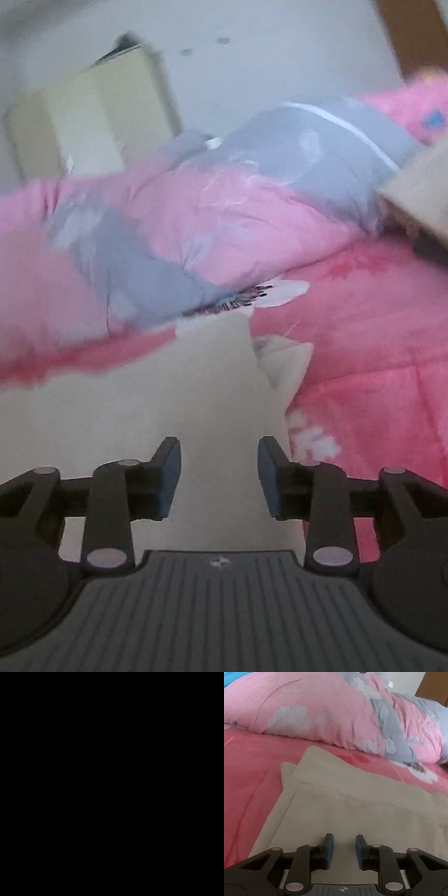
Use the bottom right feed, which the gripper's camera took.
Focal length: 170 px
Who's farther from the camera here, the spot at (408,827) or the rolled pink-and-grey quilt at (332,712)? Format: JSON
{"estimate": "rolled pink-and-grey quilt at (332,712)"}
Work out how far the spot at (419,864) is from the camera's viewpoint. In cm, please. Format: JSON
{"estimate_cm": 7.1}
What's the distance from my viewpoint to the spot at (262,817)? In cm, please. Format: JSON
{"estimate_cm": 17.3}
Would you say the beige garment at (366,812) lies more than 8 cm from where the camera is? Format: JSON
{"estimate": true}
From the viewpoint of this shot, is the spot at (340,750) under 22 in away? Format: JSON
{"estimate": true}
